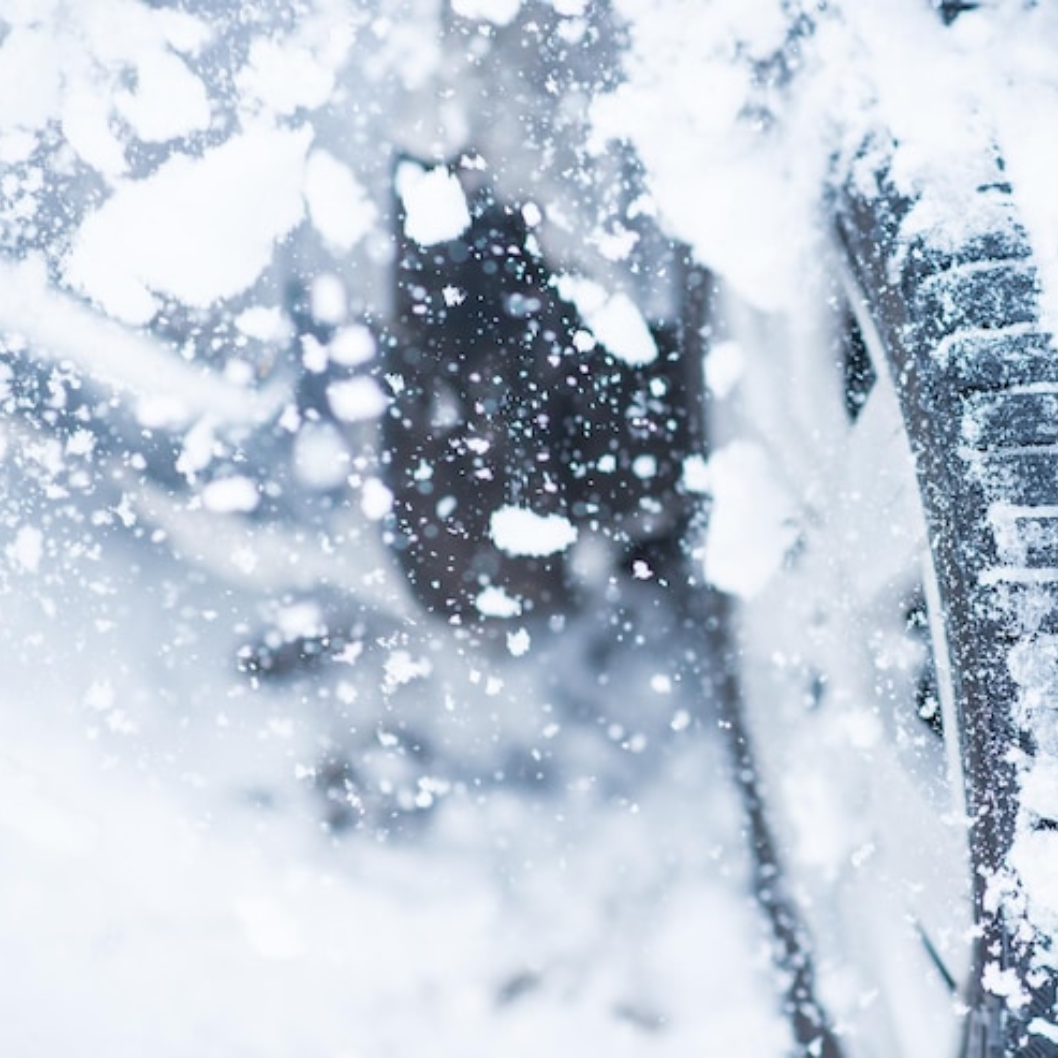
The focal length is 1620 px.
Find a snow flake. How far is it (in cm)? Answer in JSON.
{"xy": [531, 533], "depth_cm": 49.7}
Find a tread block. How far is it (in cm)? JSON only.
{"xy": [975, 301], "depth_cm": 41.1}
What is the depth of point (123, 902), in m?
0.501
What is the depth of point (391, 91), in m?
0.468
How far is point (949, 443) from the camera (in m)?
0.408
